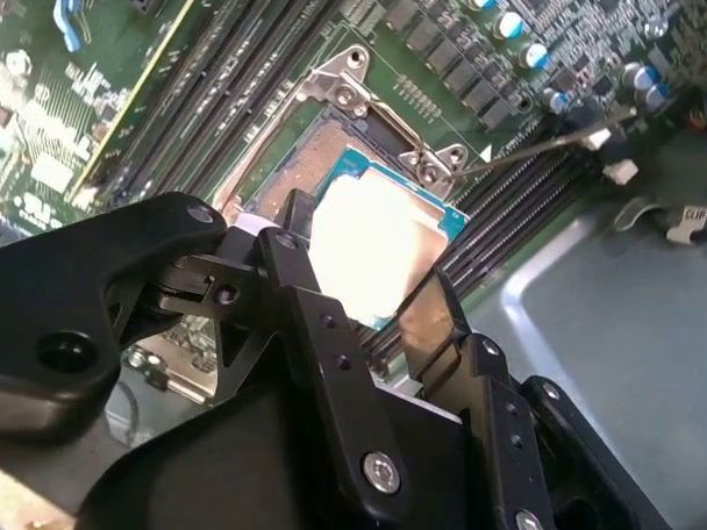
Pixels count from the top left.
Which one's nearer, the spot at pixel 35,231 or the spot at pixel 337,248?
The spot at pixel 337,248 is in front.
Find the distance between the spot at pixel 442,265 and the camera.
21.4 cm.
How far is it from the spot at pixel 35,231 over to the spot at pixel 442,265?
Roughly 18.3 cm.
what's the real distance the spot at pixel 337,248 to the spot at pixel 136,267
They're about 6.8 cm apart.
